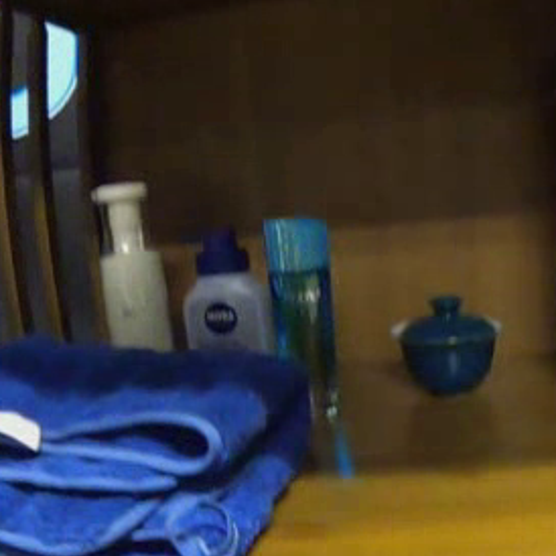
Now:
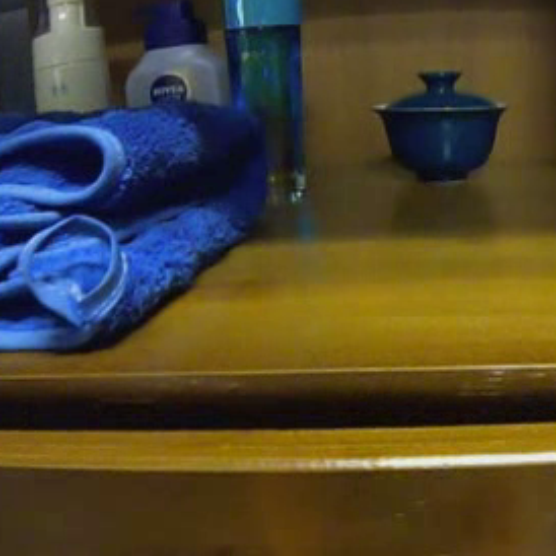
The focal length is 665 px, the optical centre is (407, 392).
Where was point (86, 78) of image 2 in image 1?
[151, 303]
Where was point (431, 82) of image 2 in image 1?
[438, 307]
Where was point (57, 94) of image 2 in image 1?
[128, 319]
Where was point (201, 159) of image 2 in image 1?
[267, 422]
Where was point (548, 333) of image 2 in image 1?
out of view
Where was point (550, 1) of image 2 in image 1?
[538, 200]
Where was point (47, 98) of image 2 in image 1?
[119, 321]
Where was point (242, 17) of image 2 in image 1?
[280, 261]
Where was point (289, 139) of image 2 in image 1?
[324, 365]
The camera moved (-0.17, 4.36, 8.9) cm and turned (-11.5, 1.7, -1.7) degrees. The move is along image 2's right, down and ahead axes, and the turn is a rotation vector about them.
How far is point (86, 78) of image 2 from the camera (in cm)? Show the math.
In image 1: (151, 303)
Lens distortion: too large to triangulate
Estimated depth ≈ 29.3 cm
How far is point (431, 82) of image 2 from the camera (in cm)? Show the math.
In image 1: (438, 307)
Lens distortion: too large to triangulate
Estimated depth ≈ 32.5 cm
